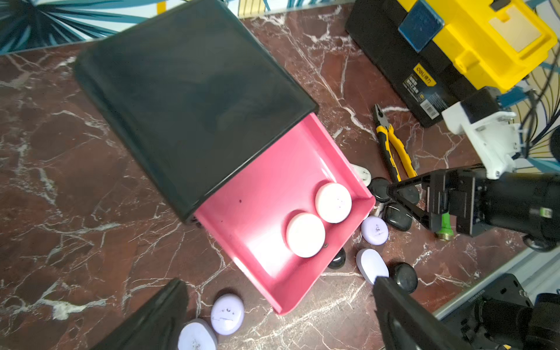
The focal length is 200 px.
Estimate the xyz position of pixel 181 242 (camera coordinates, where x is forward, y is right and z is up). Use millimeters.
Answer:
(328, -164, -106)

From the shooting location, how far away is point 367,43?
1.598ft

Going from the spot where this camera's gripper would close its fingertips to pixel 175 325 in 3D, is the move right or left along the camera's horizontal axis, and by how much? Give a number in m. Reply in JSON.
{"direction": "left", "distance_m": 0.046}

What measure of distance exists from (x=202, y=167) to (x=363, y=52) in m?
0.530

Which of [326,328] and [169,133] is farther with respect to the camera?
[326,328]

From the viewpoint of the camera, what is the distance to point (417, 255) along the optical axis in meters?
0.384

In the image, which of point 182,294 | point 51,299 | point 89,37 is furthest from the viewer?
point 89,37

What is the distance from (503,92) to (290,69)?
386 mm

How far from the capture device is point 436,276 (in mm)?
377

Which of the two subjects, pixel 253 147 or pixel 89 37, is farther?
pixel 89 37

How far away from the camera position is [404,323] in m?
0.073

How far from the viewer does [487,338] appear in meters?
0.339

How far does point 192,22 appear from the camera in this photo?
0.224 m

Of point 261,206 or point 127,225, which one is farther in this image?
point 127,225

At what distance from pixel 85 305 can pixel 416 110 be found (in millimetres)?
713

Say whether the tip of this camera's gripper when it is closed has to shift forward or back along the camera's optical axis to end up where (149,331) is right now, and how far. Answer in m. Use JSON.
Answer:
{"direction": "back", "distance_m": 0.026}

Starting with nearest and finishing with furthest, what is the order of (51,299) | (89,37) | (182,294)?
(182,294)
(51,299)
(89,37)

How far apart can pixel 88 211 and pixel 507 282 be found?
77.8 cm

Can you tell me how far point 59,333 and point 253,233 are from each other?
0.313 metres

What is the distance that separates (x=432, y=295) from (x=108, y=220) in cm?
58.5

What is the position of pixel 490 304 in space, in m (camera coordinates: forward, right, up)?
(0.351, 0.379, -0.219)

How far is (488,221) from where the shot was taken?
0.694ft

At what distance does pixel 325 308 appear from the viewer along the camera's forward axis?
33.2cm

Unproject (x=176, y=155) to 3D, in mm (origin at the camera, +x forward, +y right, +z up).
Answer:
(182, -96, 16)

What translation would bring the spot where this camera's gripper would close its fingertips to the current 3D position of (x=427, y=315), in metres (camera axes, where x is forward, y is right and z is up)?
(-0.027, 0.051, 0.004)

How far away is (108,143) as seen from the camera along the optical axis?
0.354 meters

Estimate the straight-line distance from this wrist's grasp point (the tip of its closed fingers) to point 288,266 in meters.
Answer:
0.156
